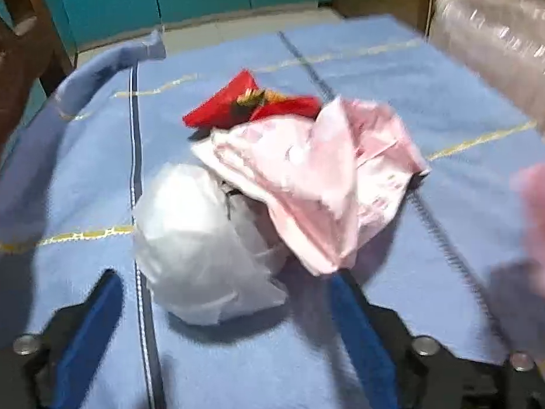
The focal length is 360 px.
how wide the white bag at column 200, row 246 is in cm? -> 4.9 cm
Using depth, how far is the white bag at column 200, row 246 from the pale pink bag at column 326, row 174 in cm? -> 5.4 cm
What is the real-world size of the white bag at column 200, row 246 at its longest in cm? -> 7.1 cm
